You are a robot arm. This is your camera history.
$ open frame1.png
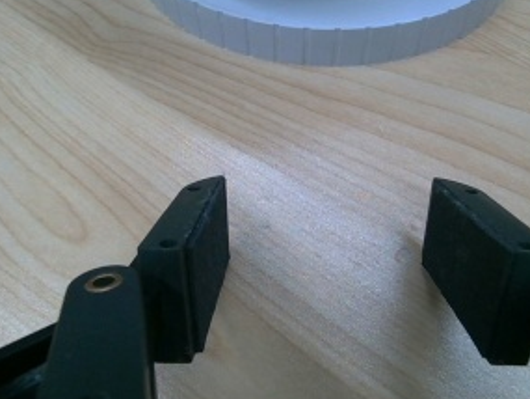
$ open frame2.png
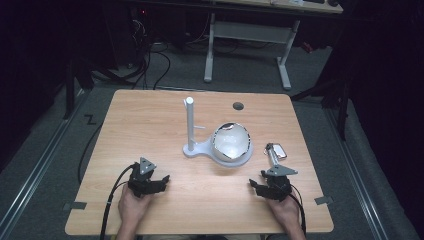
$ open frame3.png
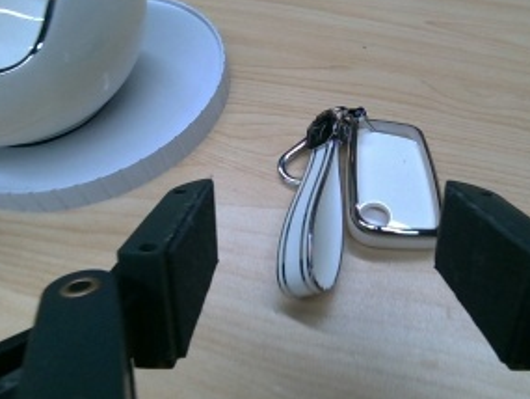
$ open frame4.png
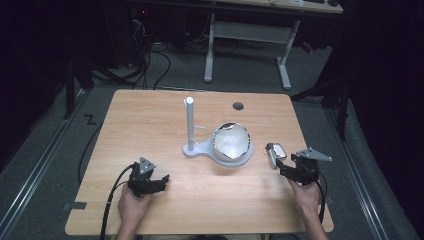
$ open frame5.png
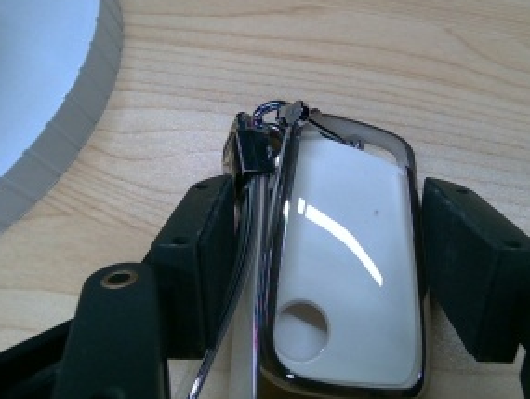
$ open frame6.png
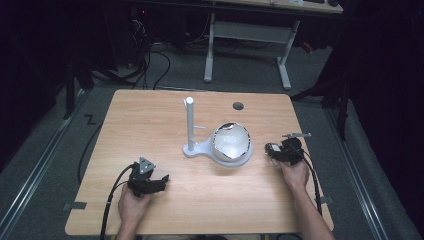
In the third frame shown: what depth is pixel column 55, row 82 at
16 centimetres
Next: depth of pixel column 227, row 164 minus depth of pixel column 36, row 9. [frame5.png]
-4 centimetres
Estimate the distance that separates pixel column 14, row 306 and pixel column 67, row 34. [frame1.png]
10 centimetres
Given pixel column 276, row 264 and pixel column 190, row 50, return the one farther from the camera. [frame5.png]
pixel column 190, row 50
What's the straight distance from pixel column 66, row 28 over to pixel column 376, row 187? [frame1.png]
13 centimetres
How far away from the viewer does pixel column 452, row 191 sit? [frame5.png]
9 centimetres
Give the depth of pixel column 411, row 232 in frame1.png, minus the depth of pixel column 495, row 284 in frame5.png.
4 centimetres
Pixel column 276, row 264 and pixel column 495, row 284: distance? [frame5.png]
4 centimetres
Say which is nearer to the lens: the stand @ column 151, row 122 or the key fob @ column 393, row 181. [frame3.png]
the key fob
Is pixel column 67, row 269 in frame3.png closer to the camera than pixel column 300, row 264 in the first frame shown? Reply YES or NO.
NO
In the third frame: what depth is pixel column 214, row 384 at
15 centimetres
